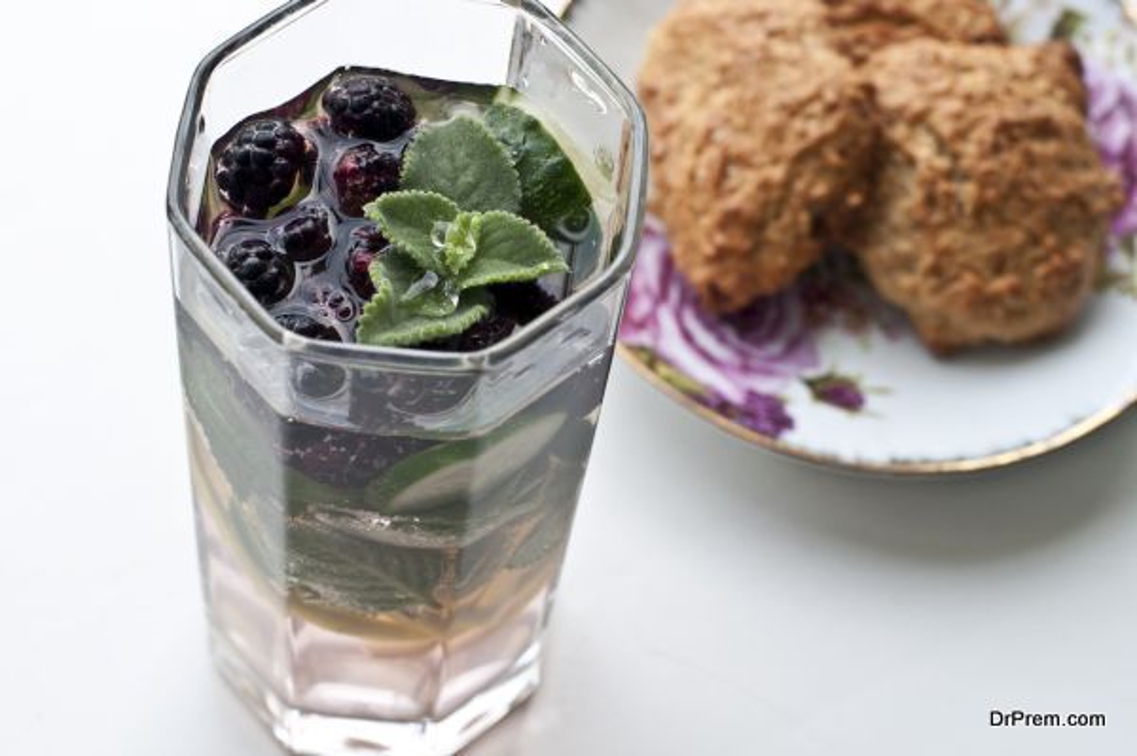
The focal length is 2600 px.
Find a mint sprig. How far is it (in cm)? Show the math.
Location: (450, 237)
Edges: (406, 345), (493, 135)
Size in the image = √((493 - 406)² + (345 - 135)²) = 227 px
Actual size ≈ 3.8 cm
Depth = focal length · actual size / size in the image = 2600 · 3.8 / 227 = 43.5 cm
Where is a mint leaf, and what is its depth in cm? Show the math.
Location: (415, 323)
Edges: (357, 326), (489, 309)
Size in the image = √((489 - 357)² + (326 - 309)²) = 133 px
Actual size ≈ 2.2 cm
Depth = focal length · actual size / size in the image = 2600 · 2.2 / 133 = 43.0 cm
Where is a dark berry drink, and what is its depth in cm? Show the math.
Location: (389, 457)
Edges: (378, 741), (412, 82)
Size in the image = √((412 - 378)² + (741 - 82)²) = 660 px
Actual size ≈ 11.2 cm
Depth = focal length · actual size / size in the image = 2600 · 11.2 / 660 = 44.1 cm
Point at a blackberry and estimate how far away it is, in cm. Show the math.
Location: (262, 165)
Edges: (232, 205), (290, 126)
Size in the image = √((290 - 232)² + (205 - 126)²) = 98 px
Actual size ≈ 1.7 cm
Depth = focal length · actual size / size in the image = 2600 · 1.7 / 98 = 45.1 cm
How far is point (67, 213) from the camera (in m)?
0.58
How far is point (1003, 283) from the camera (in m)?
0.57
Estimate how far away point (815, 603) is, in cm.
54.7
